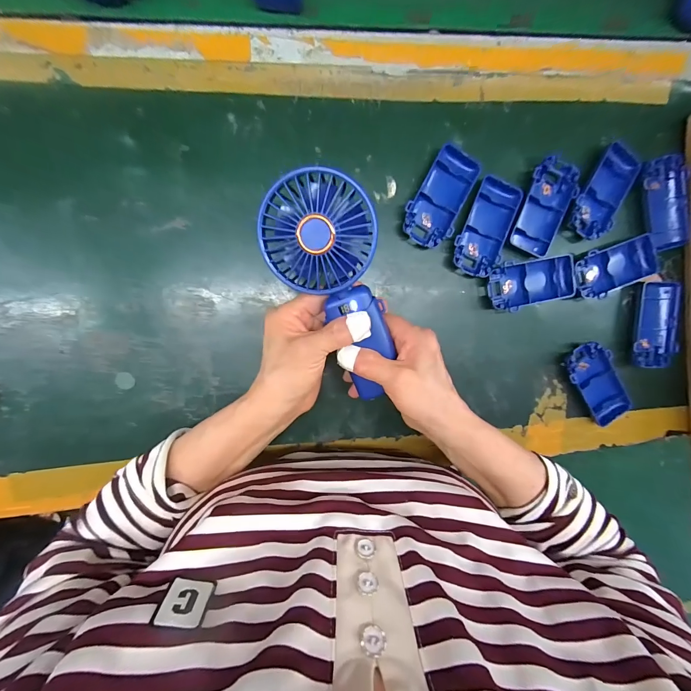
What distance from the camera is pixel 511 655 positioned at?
0.163 metres

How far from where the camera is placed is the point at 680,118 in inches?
14.13

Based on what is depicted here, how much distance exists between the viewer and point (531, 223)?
34.1 cm

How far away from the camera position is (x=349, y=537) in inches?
8.03

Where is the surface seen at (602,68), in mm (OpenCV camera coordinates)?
(258, -279, 332)

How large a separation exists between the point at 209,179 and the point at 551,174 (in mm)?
344

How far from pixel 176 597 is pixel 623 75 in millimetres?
572

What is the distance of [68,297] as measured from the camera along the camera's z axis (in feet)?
0.980

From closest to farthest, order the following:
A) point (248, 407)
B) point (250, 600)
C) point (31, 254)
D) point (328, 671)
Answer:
point (328, 671) < point (250, 600) < point (248, 407) < point (31, 254)

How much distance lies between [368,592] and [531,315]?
1.027ft

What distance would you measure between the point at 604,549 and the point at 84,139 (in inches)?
22.01

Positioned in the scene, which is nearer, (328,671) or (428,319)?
(328,671)

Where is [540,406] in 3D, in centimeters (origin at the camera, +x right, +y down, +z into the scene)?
(22.0, 6.9, 37.2)

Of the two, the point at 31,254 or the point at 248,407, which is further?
the point at 31,254

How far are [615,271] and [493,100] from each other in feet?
0.726

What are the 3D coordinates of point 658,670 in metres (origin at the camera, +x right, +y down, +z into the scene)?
(0.150, 0.156, 0.158)

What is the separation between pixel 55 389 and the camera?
12.30 inches

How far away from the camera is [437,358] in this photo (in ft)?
0.829

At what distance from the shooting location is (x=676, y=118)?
359 mm

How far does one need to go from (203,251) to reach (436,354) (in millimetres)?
232

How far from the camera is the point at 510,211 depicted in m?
0.334

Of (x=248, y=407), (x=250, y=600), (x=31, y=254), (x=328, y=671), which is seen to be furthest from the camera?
(x=31, y=254)

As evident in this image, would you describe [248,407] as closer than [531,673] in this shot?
No
